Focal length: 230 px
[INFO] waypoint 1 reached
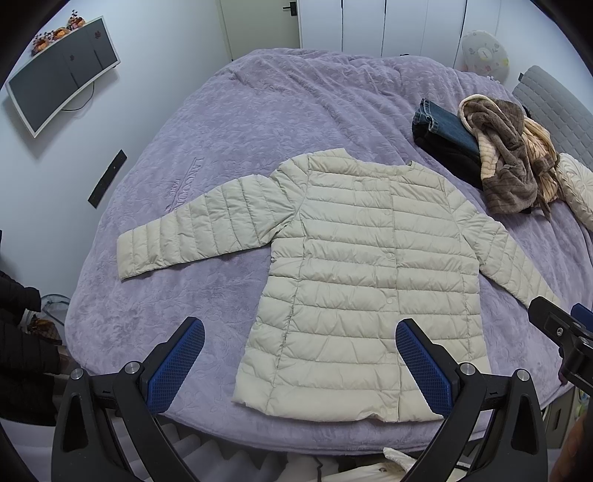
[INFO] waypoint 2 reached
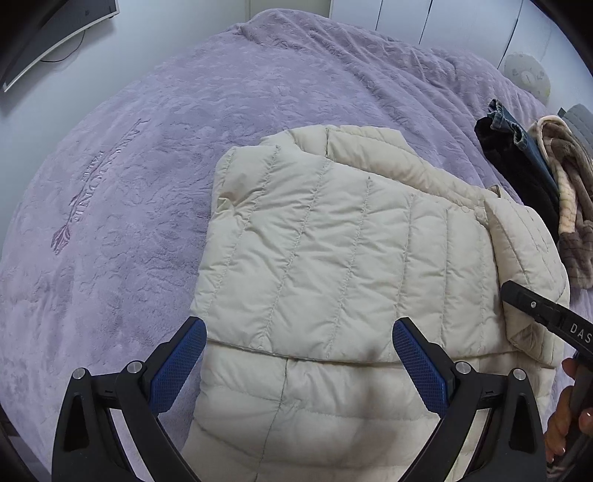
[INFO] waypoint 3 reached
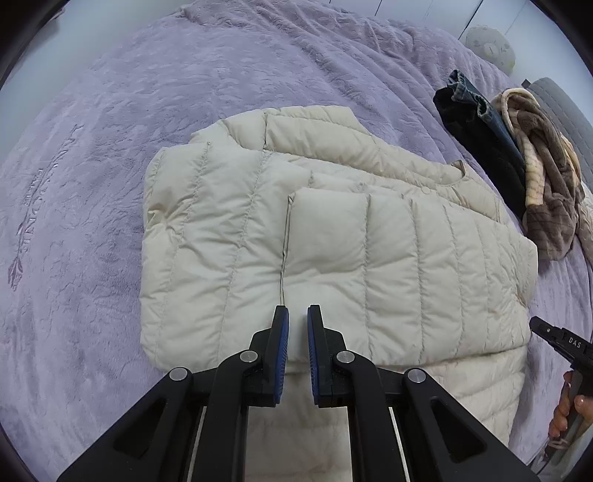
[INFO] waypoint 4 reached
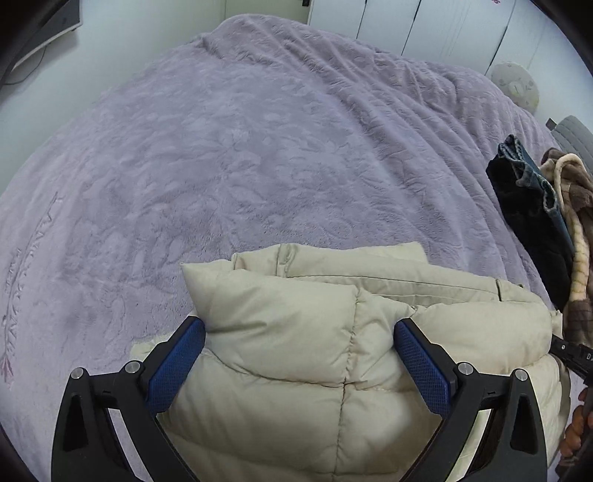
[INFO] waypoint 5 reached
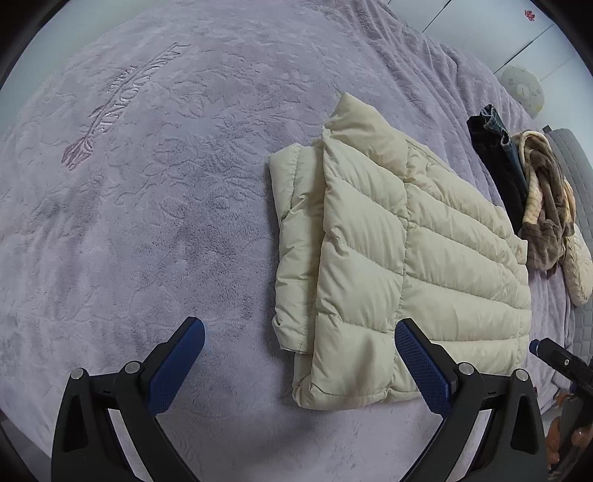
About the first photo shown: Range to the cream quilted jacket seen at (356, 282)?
approx. 34.3 cm
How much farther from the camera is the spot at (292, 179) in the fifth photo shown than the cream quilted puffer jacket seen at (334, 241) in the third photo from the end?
2.2 cm
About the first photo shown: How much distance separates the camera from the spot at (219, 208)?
approx. 41.7 cm
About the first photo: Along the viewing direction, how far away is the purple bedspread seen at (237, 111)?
approx. 65.0 cm
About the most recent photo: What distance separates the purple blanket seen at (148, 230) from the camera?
approx. 14.5 cm
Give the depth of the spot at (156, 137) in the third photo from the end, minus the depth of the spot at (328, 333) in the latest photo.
5.5 cm
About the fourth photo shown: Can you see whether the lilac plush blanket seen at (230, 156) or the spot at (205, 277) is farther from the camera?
the lilac plush blanket seen at (230, 156)
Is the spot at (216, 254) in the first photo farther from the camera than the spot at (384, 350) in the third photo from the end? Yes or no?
yes
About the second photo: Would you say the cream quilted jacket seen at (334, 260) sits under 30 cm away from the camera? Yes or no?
yes
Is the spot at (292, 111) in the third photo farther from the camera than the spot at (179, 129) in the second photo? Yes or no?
no
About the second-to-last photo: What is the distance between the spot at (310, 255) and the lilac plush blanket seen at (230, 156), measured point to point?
approx. 13.6 cm
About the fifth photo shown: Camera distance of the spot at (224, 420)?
approx. 12.7 cm
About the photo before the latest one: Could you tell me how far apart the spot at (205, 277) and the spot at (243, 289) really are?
approx. 2.1 cm
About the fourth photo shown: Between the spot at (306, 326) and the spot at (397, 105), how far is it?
approx. 44.7 cm
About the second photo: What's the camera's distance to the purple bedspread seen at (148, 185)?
approx. 19.8 cm
